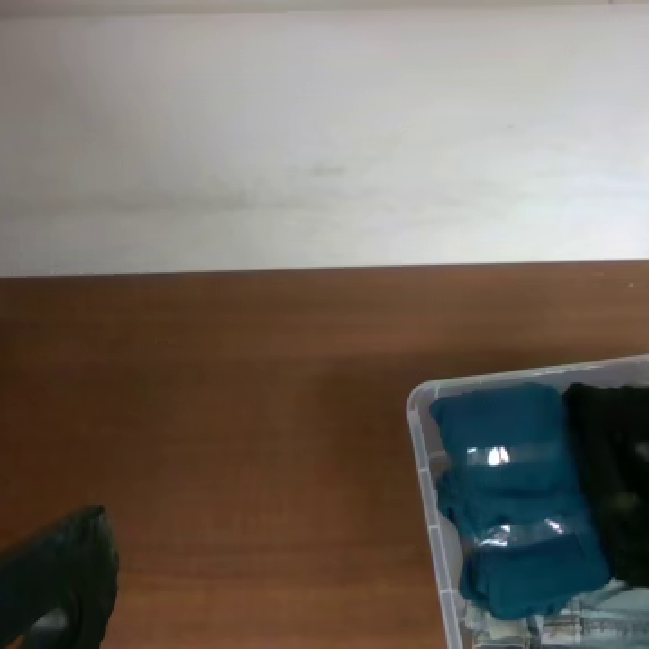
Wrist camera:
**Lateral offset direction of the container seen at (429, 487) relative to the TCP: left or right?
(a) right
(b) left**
a

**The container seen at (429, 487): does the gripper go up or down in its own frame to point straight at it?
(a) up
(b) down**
b

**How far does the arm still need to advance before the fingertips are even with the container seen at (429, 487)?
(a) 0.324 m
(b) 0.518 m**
a

